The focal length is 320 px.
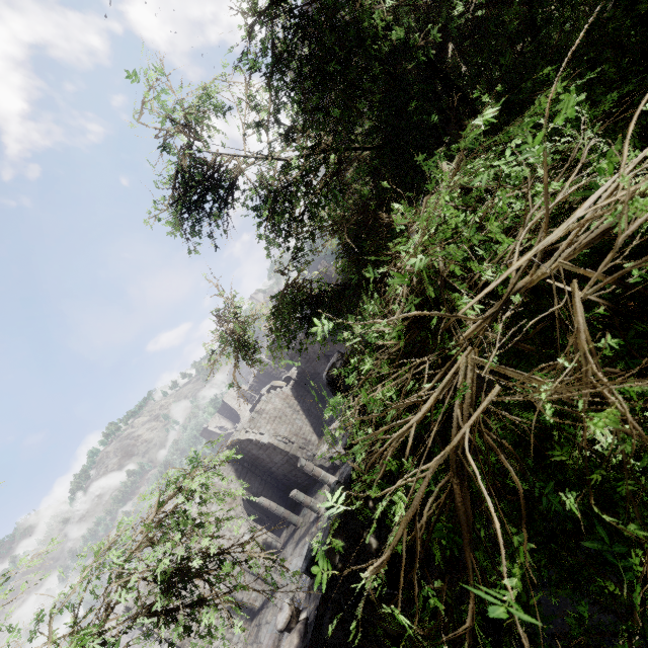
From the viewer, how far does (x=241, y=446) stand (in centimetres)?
2428

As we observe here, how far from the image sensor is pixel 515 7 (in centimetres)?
289

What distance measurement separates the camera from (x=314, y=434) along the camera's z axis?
3016 centimetres

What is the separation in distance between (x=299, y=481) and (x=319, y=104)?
25433 millimetres

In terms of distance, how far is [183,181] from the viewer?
3.79 meters

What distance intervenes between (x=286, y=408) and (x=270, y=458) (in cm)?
696

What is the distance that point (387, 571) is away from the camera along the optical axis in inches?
248

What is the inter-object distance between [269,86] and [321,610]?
24.9ft

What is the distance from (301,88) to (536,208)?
3085mm

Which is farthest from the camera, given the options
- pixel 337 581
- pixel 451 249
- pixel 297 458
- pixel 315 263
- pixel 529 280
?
pixel 315 263

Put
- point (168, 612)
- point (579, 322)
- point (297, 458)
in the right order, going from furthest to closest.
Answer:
point (297, 458)
point (168, 612)
point (579, 322)

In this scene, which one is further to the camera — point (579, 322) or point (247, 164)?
point (247, 164)

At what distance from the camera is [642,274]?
1061 millimetres

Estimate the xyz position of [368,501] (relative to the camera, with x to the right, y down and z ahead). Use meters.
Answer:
(0.96, 3.86, 7.04)

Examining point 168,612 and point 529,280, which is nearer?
point 529,280

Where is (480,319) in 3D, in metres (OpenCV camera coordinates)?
(0.57, -0.02, 1.17)

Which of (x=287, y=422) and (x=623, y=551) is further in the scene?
(x=287, y=422)

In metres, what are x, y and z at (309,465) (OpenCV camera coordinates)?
(-0.79, 7.58, 17.39)

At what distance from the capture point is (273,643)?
15258mm

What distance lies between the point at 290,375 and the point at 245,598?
17.3 meters

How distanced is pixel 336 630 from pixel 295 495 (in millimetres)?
15267

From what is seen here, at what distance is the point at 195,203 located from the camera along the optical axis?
4156 millimetres

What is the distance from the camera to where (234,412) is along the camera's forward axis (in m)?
51.9
